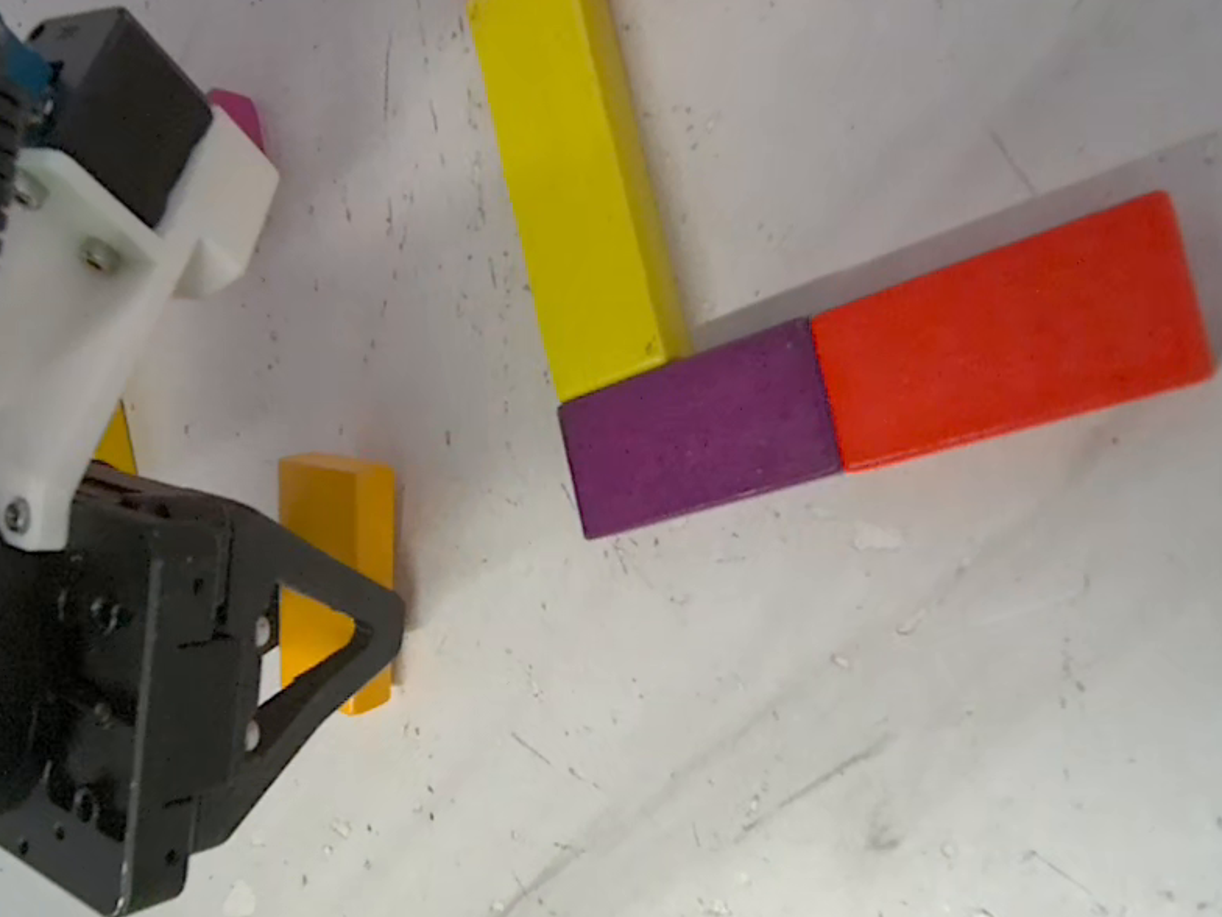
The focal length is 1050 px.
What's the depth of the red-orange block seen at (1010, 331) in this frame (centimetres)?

18.4 centimetres

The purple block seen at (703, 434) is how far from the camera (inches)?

8.5 inches

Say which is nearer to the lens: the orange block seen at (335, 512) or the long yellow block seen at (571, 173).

the long yellow block

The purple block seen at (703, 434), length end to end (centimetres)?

5.8 centimetres

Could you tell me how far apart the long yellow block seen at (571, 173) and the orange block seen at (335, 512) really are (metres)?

0.104 metres

